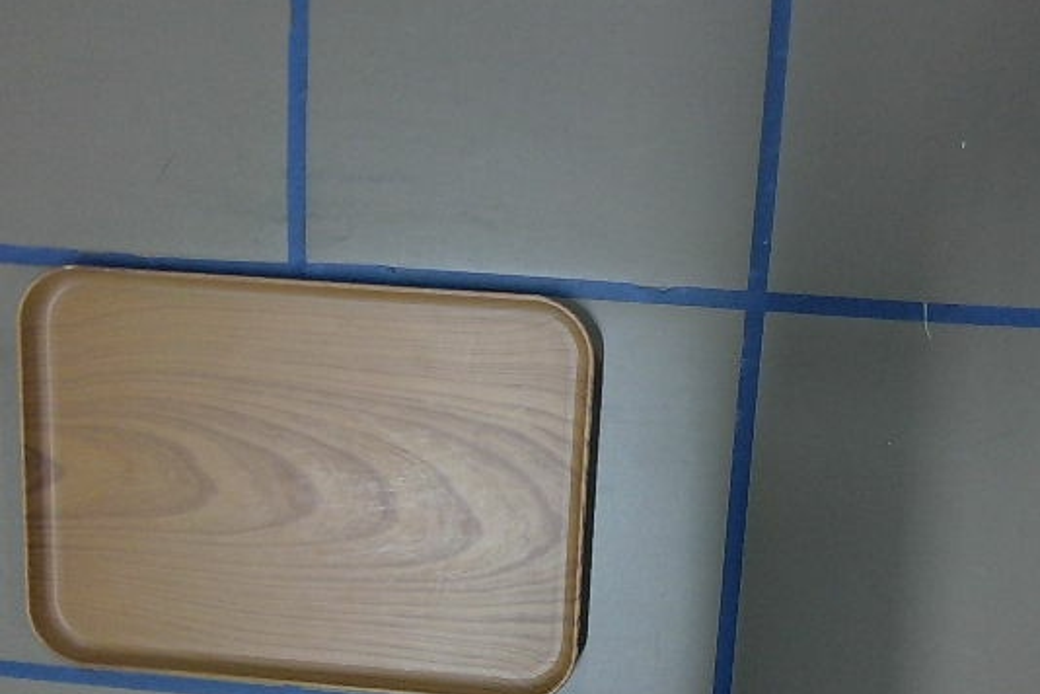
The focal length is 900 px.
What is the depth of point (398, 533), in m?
0.495
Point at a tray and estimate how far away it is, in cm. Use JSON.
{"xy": [297, 480], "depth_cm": 49.5}
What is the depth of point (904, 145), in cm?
45.5
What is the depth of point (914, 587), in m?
0.487
